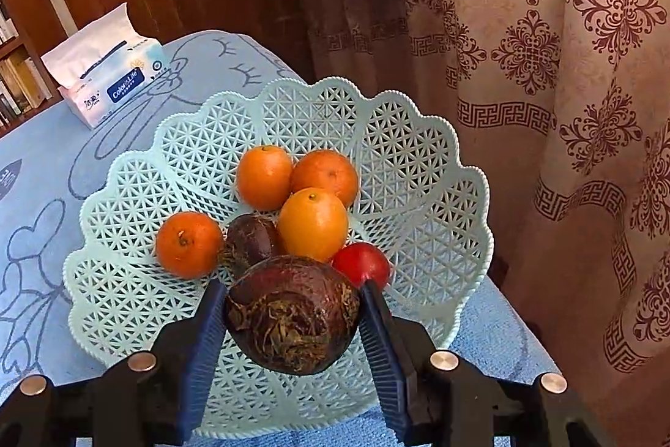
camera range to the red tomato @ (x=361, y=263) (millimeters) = 174
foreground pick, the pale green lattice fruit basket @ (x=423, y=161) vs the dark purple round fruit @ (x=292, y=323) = dark purple round fruit
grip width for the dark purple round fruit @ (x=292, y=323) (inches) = 1.6
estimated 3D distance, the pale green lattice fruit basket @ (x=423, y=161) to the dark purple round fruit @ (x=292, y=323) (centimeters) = 13.5
